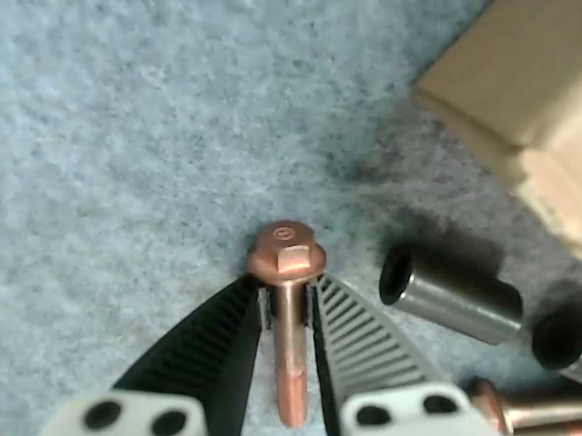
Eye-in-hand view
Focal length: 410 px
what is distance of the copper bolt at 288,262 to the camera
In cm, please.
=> approx. 10.7 centimetres
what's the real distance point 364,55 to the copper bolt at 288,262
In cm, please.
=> approx. 5.4 centimetres
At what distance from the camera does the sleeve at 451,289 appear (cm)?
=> approx. 10.8 centimetres
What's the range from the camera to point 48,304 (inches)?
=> approx. 5.1 inches
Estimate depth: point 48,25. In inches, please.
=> approx. 3.8 inches
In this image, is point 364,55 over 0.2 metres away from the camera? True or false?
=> false
